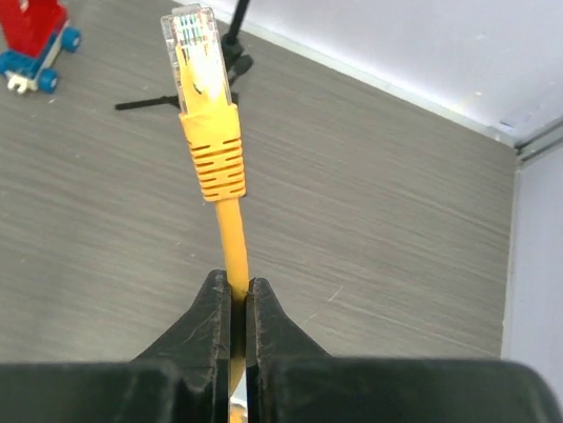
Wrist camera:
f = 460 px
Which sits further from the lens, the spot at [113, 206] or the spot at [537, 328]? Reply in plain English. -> The spot at [537, 328] lies farther out.
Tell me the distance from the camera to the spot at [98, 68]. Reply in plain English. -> It's about 21.8 in away.
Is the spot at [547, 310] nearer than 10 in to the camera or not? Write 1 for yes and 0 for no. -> 0
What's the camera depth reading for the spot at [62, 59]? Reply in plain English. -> I'd estimate 21.3 in.
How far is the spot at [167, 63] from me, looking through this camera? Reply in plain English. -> Depth: 23.1 in.
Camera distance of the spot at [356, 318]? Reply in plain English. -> About 21.7 in.
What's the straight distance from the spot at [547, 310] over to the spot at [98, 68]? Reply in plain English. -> It's about 25.3 in.
